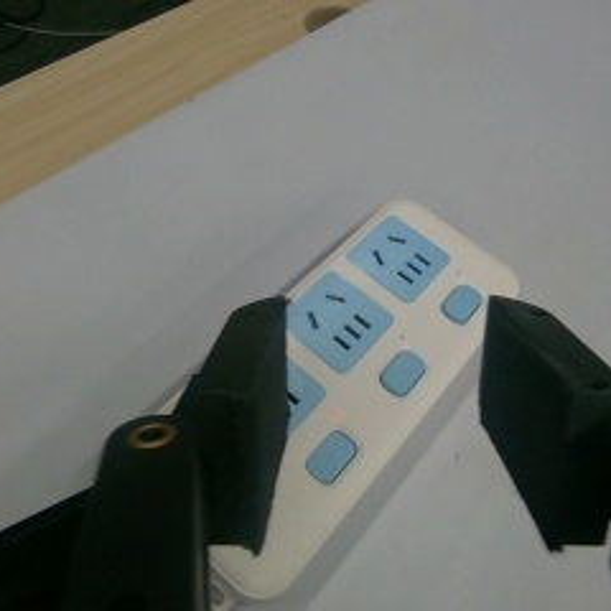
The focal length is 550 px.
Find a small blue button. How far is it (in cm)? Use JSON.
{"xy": [329, 459], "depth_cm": 18.7}
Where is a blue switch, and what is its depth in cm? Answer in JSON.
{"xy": [462, 304], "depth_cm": 22.5}
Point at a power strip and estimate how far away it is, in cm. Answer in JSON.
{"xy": [385, 309], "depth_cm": 22.0}
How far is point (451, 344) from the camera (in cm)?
21.7
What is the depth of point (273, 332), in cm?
9.1
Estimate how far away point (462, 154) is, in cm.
31.5
